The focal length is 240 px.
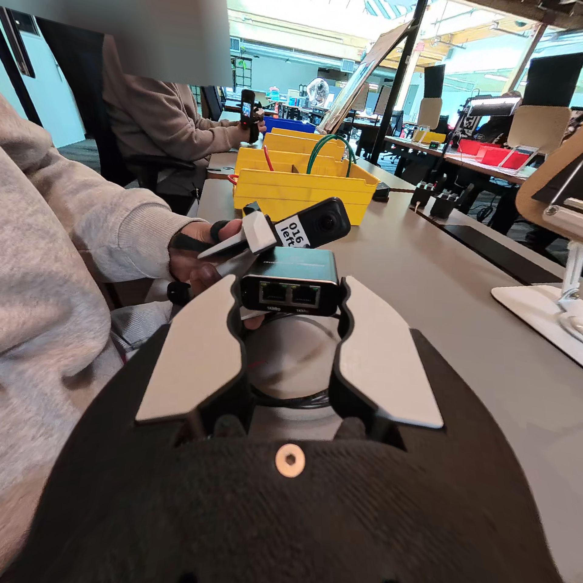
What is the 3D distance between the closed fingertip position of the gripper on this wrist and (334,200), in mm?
155

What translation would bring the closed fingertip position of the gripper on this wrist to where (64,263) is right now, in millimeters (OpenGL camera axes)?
(-204, 18, -75)

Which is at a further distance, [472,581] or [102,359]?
[102,359]

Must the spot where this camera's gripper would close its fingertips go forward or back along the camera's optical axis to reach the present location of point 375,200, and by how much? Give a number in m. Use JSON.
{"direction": "forward", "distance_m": 0.593}

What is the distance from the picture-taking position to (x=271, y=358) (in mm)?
253

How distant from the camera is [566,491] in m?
0.19

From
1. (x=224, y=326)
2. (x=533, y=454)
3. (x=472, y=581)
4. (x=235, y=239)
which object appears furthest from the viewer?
(x=533, y=454)

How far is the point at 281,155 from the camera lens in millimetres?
618

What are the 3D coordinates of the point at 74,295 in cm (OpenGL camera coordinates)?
(-20.3, -0.4, -22.8)

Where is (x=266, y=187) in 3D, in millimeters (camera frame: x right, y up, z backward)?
(-48, 198, -465)

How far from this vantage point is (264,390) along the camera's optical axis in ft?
0.74

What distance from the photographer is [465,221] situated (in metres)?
0.68

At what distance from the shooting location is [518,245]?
59.1cm

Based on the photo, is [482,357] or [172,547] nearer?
[172,547]

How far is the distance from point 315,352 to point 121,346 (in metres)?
0.25

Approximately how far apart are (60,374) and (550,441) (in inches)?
16.91

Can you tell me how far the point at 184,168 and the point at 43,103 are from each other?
3.98 meters

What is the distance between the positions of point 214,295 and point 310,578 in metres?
0.09

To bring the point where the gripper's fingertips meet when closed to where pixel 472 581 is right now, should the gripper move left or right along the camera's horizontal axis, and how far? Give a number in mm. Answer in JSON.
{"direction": "right", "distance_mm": 28}

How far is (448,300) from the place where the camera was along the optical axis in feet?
1.23

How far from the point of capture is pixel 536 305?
1.262ft

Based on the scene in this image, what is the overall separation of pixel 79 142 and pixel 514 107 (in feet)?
17.56

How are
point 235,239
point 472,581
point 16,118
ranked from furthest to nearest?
point 16,118 > point 235,239 > point 472,581

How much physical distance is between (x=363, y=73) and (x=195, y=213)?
35.86 inches

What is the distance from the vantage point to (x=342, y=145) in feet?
3.06

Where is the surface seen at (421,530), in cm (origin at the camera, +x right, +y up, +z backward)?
(2.2, -4.1, -4.2)

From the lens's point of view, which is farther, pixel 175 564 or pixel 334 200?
pixel 334 200
